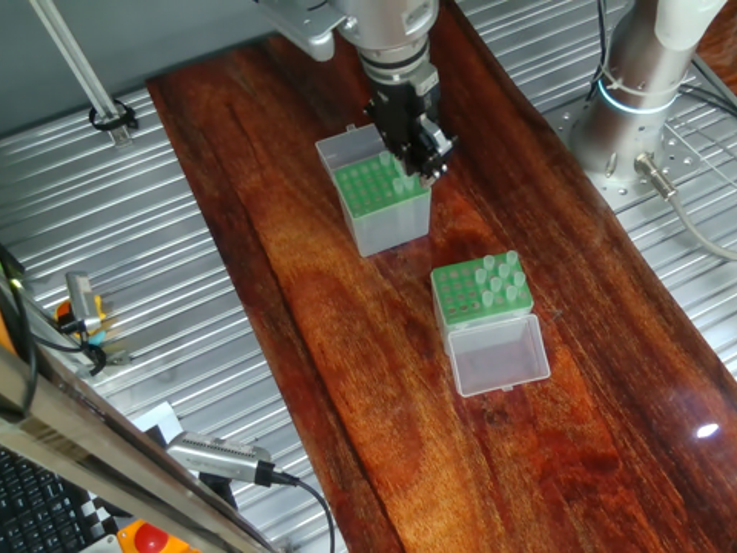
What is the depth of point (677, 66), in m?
1.006
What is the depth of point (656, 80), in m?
1.020
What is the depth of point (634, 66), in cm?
100.9
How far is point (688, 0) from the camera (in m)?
0.880
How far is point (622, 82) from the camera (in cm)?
104.3
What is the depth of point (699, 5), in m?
0.898
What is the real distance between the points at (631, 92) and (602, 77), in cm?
6.0
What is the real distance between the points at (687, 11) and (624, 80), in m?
0.157
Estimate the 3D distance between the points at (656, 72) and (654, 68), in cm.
1.0
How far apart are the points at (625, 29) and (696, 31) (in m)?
0.095
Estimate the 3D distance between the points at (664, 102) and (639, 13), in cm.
16.8
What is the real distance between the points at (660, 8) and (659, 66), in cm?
11.2
